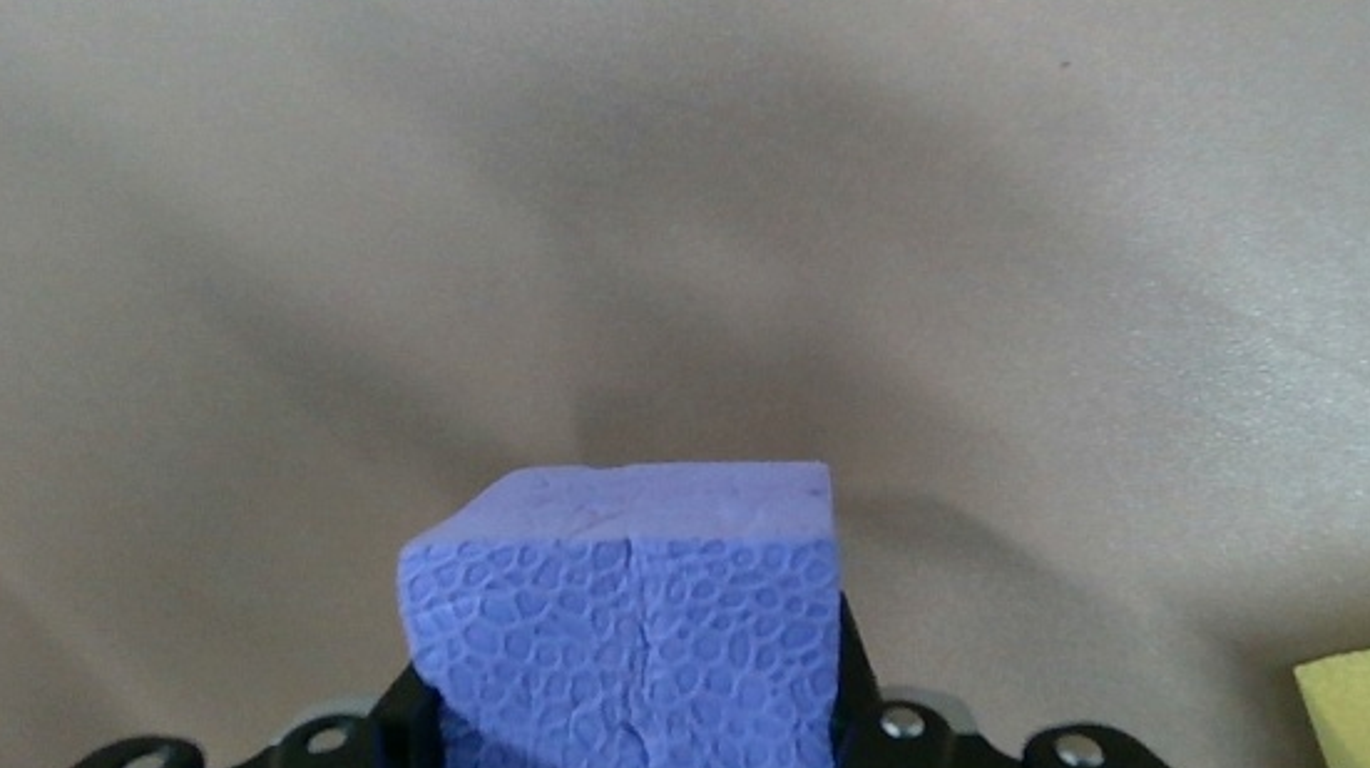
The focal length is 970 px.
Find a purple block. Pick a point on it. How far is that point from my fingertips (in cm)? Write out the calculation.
Where the fingertips would meet: pixel (651, 634), depth ≈ 16.4 cm
Purple block: pixel (622, 630), depth ≈ 11.7 cm
Forward = object depth − fingertip depth = 11.7 − 16.4 = -4.7 cm
Right of the fingertips ≈ 0.0 cm
Down from the fingertips ≈ -1.7 cm
Straight-line distance = √(forward² + right² + down²) = √((-4.7)² + 0.0² + (-1.7)²) = 5.0 cm
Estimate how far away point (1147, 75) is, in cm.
18.9
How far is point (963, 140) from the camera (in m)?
0.199
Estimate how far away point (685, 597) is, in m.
0.116
